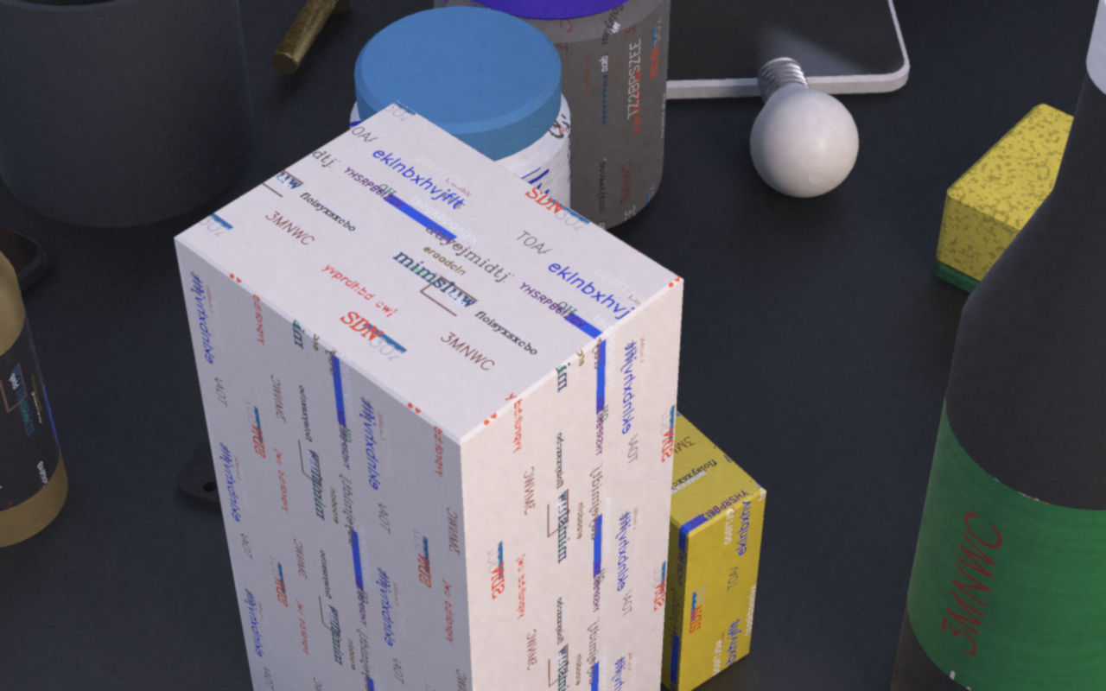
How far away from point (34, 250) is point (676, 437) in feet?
0.835

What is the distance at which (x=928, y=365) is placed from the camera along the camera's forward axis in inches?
25.72

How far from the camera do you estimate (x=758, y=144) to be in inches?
27.38

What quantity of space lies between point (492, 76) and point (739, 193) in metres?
0.161

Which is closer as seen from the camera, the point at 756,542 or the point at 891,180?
the point at 756,542

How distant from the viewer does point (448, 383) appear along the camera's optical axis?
415mm

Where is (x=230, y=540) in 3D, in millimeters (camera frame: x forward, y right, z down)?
(518, -81, 49)

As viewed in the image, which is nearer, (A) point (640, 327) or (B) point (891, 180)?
(A) point (640, 327)

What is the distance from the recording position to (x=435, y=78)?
575 mm

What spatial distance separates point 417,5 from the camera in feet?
2.599

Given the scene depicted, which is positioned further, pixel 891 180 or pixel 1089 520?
pixel 891 180

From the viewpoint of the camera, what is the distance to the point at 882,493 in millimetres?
615

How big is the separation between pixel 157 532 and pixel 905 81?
323mm

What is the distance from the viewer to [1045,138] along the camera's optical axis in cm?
67.5

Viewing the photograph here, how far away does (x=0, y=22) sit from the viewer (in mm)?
649

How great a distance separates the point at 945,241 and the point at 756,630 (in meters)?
0.162

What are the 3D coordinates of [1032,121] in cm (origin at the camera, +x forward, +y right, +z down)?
(68.1, 15.8, -7.4)
